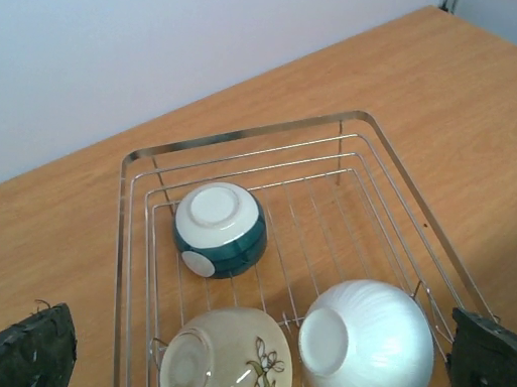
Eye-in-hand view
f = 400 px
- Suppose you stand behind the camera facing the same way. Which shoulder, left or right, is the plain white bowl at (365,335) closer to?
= right
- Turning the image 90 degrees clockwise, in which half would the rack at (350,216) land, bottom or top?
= bottom
